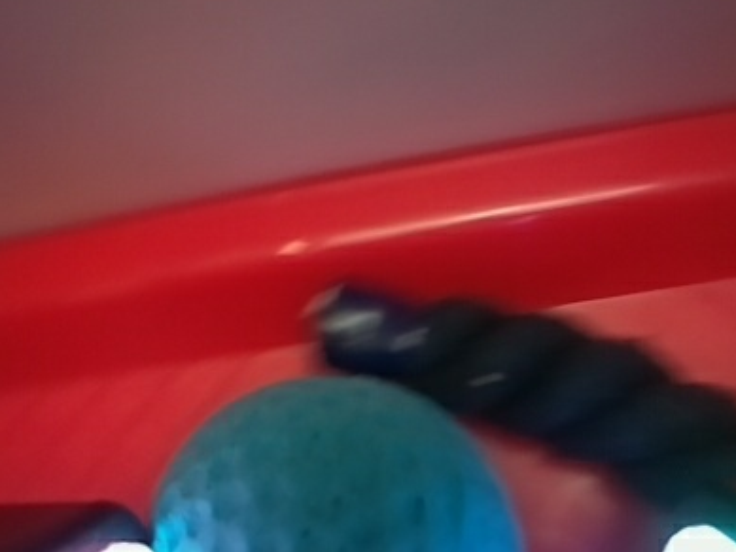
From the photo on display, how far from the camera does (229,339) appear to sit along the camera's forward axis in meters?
0.094

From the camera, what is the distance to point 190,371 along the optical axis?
0.096 meters

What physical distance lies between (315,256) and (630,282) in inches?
1.76

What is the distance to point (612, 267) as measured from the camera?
0.282 ft

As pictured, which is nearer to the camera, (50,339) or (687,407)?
(687,407)

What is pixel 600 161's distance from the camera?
0.082 metres

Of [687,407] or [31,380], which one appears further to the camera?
[31,380]

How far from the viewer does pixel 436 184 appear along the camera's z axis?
8.4 centimetres

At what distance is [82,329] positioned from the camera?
0.304 feet

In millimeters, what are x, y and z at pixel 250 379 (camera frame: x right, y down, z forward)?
(-18, 16, 94)

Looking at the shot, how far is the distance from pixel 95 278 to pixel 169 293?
0.036 ft

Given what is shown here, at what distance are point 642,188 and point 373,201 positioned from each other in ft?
0.115

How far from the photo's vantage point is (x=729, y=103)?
0.270 feet

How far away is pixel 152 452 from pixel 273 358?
0.023 m

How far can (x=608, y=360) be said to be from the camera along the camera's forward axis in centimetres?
7.6

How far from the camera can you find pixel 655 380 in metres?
0.075

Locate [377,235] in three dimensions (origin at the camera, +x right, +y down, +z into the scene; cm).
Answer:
(0.1, -0.5, 8.3)

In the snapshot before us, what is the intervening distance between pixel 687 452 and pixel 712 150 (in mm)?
39

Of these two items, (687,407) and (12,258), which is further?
(12,258)

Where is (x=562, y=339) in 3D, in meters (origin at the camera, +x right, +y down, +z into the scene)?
(0.025, 0.008, 0.079)
